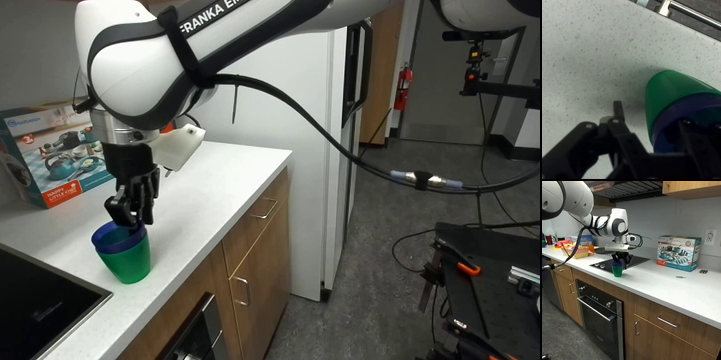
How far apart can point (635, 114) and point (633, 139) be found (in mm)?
152

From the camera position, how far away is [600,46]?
0.203 meters

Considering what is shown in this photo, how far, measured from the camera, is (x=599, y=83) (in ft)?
0.732

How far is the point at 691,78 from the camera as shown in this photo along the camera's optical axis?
0.634 feet

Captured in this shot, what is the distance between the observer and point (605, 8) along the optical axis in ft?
0.611

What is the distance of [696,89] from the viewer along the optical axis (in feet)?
0.526

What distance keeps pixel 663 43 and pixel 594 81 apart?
0.090 metres

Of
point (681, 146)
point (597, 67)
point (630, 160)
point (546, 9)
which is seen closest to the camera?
point (630, 160)

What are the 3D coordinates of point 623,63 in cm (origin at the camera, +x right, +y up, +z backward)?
(-1.0, 3.0, -21.6)

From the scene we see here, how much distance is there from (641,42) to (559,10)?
0.093m

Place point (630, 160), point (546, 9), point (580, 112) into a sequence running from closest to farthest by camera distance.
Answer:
1. point (630, 160)
2. point (546, 9)
3. point (580, 112)

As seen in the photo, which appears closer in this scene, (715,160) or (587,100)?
(715,160)

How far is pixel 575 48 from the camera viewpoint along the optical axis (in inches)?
7.84

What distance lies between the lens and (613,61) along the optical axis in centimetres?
21.3

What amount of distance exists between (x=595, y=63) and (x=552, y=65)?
2.00 inches

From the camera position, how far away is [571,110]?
236 millimetres

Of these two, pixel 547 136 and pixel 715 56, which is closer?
pixel 715 56

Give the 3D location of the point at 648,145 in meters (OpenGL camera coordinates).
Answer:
(0.025, -0.084, -0.281)

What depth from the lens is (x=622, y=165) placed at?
88mm

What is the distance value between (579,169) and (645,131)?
0.564ft

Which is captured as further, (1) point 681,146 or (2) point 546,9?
(2) point 546,9

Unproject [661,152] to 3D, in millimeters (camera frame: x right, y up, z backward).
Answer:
(24, -50, -152)

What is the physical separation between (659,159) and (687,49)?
15.6 cm
